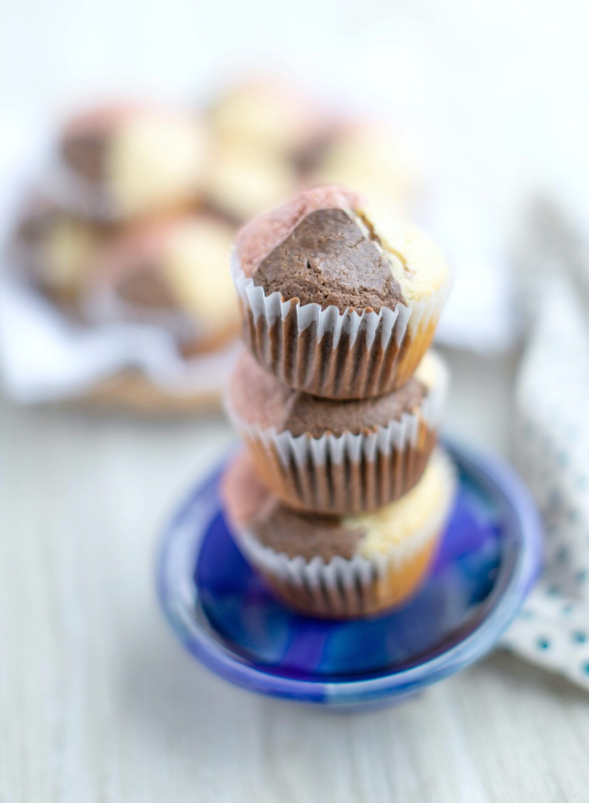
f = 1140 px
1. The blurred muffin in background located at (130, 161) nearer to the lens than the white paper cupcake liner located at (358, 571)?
No
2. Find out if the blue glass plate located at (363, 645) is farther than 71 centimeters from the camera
No
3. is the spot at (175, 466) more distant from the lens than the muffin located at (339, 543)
Yes
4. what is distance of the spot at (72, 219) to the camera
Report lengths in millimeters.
529 millimeters
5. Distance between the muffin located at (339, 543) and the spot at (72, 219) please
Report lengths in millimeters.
252 millimeters
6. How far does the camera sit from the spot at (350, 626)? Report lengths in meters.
0.363 meters
